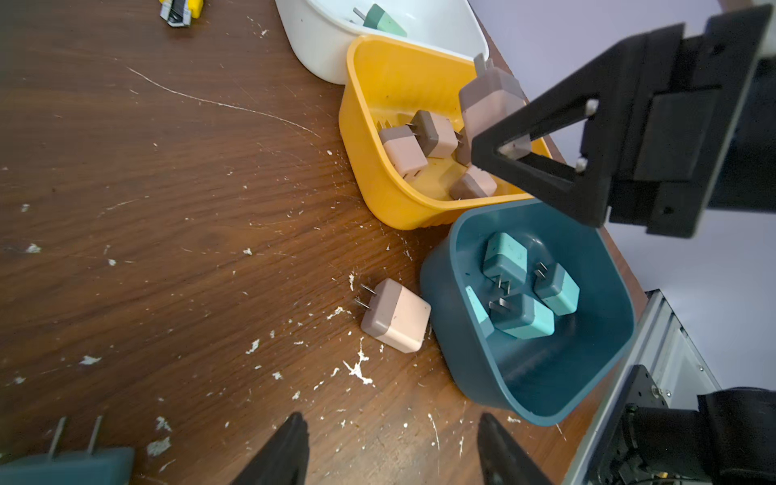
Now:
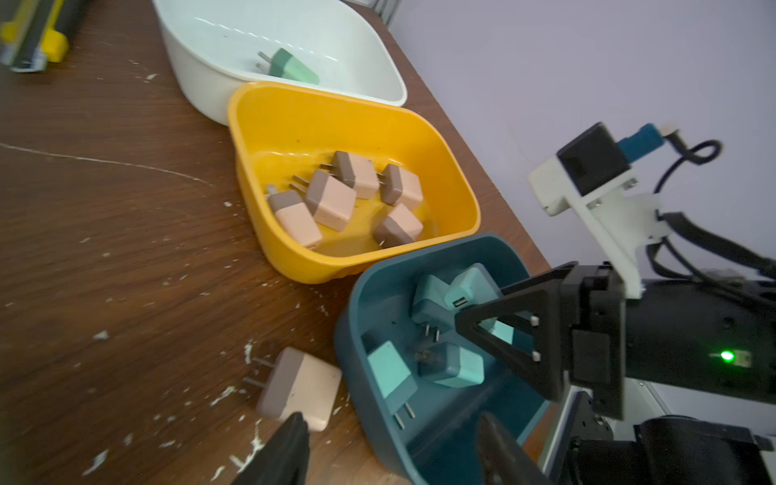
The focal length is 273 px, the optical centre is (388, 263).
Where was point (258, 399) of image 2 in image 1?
[362, 320]
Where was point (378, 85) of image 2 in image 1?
[457, 43]
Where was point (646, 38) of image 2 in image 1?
out of view
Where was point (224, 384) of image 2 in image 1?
[335, 304]
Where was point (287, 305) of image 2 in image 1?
[380, 247]
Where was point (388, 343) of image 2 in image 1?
[470, 288]
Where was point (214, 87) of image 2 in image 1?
[327, 40]
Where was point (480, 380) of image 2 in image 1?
[551, 331]
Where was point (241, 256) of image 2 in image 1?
[342, 199]
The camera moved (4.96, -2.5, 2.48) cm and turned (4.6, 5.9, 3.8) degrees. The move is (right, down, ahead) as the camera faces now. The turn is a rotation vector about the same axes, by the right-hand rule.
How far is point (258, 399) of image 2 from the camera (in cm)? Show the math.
In image 1: (362, 320)
Lens distortion: small, but non-square pixels can throw off triangulation
Depth ≈ 18.3 cm
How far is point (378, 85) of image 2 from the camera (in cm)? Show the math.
In image 1: (457, 43)
Lens distortion: small, but non-square pixels can throw off triangulation
Depth ≈ 36.5 cm
